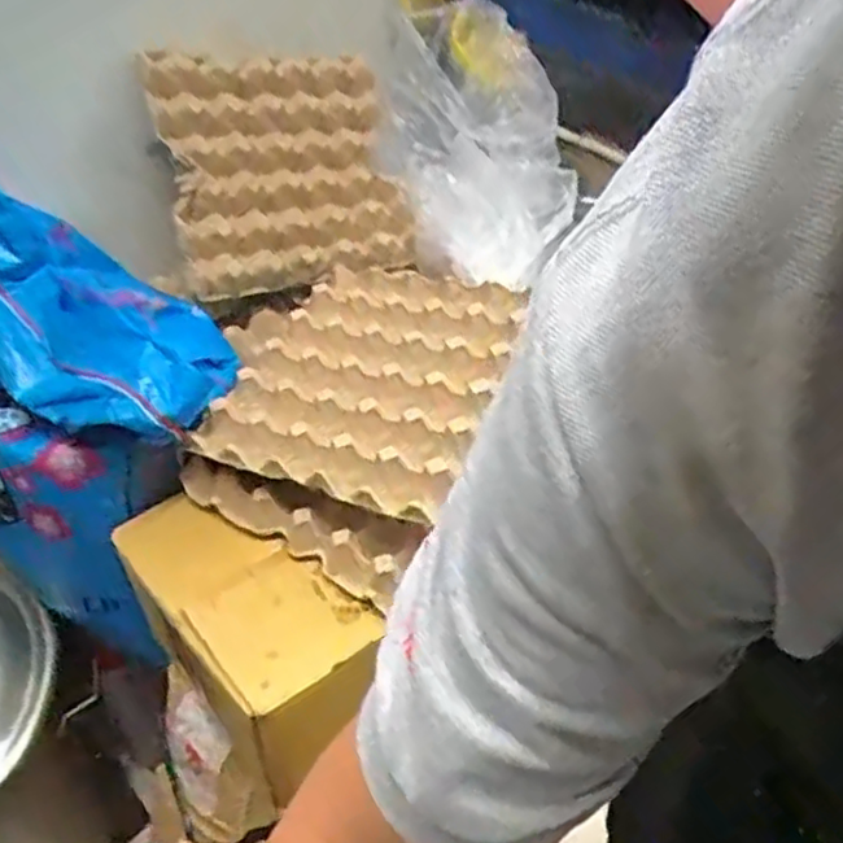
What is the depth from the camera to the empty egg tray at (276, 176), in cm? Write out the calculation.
Edges: (175, 52), (231, 299)
Actual size parallel to the image plane ≈ 30.0 cm
Apparent size = √((231 − 175)² + (299 − 52)²) = 253 px
Focal length ≈ 830 px
Depth = focal length × actual size ÷ apparent size = 830 × 30.0 ÷ 253 = 98.4 cm
